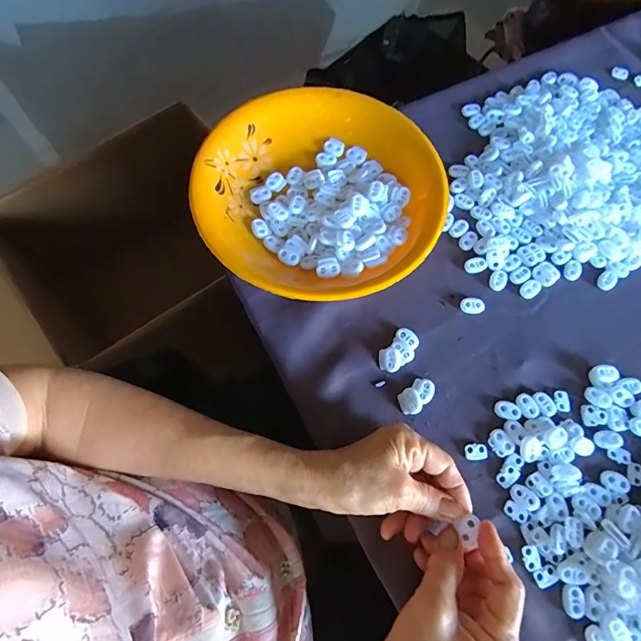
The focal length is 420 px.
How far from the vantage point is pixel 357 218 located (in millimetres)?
411

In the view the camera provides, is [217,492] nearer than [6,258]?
Yes

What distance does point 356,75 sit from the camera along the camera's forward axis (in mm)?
791

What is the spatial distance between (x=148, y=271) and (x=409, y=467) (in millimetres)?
1120

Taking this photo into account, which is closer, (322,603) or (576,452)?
(576,452)

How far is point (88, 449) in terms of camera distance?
0.971ft

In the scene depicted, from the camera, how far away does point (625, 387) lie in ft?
1.249

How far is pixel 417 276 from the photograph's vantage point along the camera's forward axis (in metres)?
0.418

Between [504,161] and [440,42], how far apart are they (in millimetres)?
429

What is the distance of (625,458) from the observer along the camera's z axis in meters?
0.361

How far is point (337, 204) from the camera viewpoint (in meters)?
0.428

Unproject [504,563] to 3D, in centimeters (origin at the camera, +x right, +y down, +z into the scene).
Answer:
(12.1, 16.0, 27.7)

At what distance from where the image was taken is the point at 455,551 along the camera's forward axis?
0.292m

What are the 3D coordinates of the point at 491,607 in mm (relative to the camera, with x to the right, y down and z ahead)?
(108, 182, 267)

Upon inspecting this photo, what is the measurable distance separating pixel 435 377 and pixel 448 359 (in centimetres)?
2.2

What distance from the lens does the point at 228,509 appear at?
0.331 m

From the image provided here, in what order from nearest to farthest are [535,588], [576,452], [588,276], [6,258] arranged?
1. [535,588]
2. [576,452]
3. [588,276]
4. [6,258]

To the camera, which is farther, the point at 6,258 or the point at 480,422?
the point at 6,258

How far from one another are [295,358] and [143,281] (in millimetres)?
1013

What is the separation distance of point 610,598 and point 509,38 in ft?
3.532

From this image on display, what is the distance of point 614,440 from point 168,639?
0.369m

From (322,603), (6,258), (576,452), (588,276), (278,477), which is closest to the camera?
(278,477)

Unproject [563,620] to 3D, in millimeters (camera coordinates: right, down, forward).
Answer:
(184, 227, 318)
